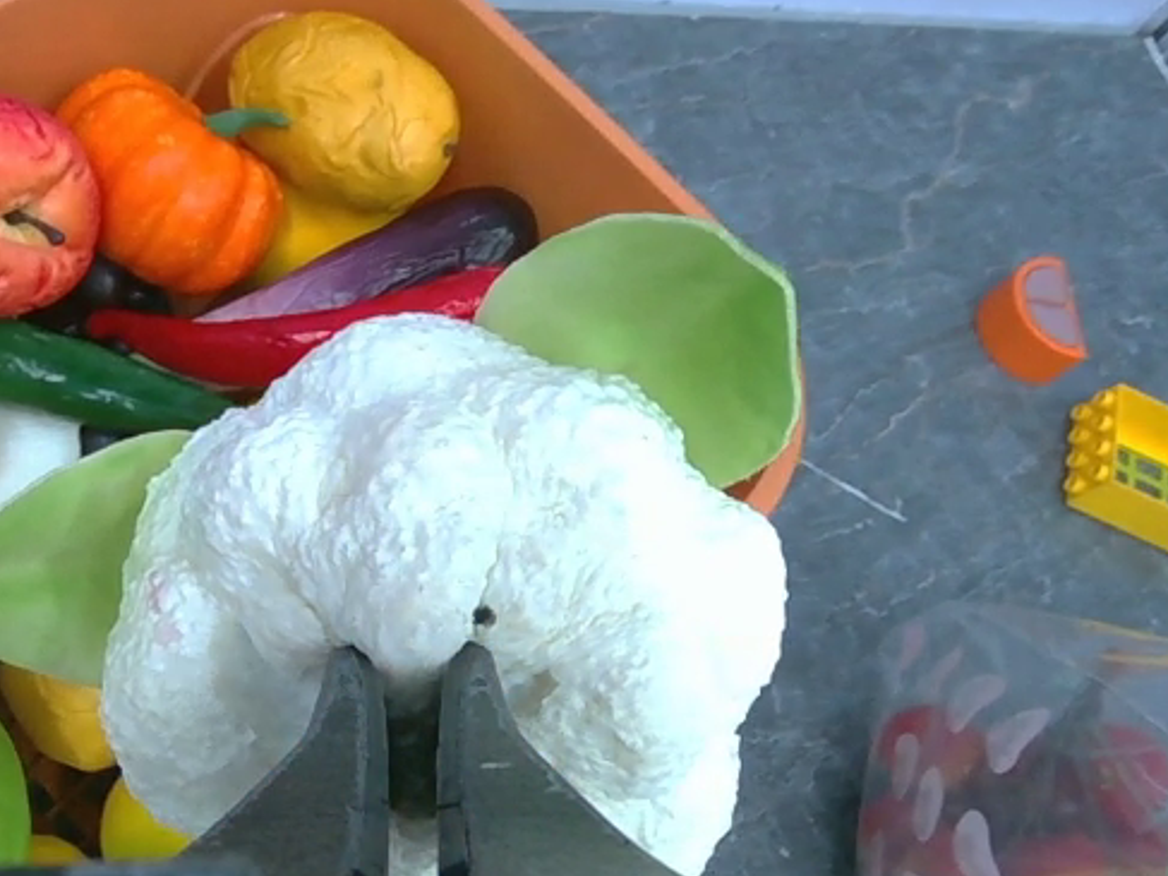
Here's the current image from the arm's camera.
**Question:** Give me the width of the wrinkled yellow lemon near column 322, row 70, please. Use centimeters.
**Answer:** Around 8.4 centimetres

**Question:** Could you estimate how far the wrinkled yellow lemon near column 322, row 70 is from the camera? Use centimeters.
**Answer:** Around 34.9 centimetres

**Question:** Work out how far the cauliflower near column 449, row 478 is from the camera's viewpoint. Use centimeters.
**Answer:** Around 14.2 centimetres

